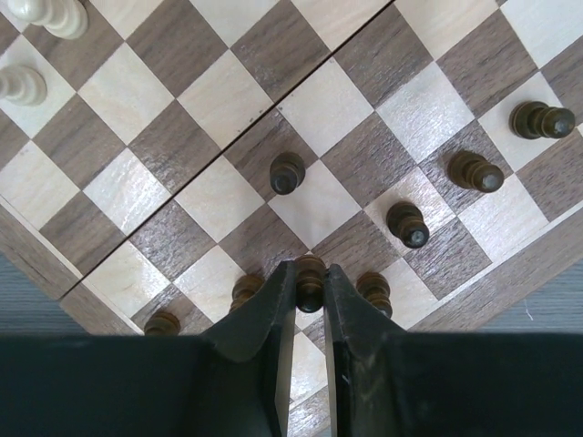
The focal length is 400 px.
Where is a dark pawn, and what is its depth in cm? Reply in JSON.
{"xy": [538, 120], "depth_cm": 14.6}
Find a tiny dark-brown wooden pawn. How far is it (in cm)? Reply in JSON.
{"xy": [475, 175], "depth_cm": 14.8}
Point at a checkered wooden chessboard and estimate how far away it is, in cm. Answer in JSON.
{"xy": [200, 86], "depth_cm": 16.2}
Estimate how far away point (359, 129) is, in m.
0.17
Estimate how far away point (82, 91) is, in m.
0.16
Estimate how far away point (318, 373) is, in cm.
20.1
